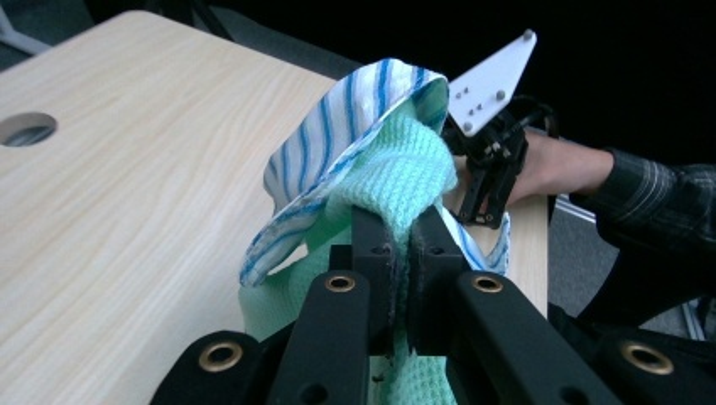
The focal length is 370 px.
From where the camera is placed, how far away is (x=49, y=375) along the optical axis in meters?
0.232

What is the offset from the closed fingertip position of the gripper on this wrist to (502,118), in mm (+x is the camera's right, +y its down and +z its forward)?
(105, -74, 177)

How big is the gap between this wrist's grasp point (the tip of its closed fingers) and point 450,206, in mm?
234

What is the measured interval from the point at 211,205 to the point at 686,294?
53.4 centimetres

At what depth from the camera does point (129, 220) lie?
30.9cm

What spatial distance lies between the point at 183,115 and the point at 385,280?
0.393 metres

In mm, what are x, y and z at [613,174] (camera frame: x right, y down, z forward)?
(241, -27, 343)

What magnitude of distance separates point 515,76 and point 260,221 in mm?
243

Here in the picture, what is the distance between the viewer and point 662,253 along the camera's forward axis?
1.219ft

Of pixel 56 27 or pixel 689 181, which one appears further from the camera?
pixel 56 27

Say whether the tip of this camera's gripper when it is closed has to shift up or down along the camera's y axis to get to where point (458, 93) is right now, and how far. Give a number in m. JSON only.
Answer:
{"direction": "up", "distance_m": 0.097}

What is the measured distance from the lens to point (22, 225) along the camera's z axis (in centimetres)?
28.9

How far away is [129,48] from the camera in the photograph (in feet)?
1.487

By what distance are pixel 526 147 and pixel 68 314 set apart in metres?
0.380

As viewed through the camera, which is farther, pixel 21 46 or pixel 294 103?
pixel 21 46

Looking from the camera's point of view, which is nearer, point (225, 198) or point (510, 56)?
point (510, 56)

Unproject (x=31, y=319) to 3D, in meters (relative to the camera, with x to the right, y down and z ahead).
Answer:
(-0.224, 0.080, 0.249)

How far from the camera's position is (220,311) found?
0.907ft

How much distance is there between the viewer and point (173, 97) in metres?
0.412

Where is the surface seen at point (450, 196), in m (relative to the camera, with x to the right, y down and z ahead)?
(0.085, -0.006, 0.339)

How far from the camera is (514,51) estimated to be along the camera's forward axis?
28.2 centimetres

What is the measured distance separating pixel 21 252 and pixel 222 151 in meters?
0.178

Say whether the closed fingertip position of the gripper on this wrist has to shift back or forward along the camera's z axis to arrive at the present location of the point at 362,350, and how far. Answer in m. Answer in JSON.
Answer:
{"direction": "back", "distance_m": 0.060}

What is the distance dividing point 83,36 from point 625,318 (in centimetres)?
78.4

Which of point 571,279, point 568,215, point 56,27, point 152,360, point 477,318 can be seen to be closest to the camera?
point 477,318

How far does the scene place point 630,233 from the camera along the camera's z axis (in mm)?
378

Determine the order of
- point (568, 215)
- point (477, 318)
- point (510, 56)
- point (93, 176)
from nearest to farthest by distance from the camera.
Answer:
point (477, 318) → point (510, 56) → point (93, 176) → point (568, 215)
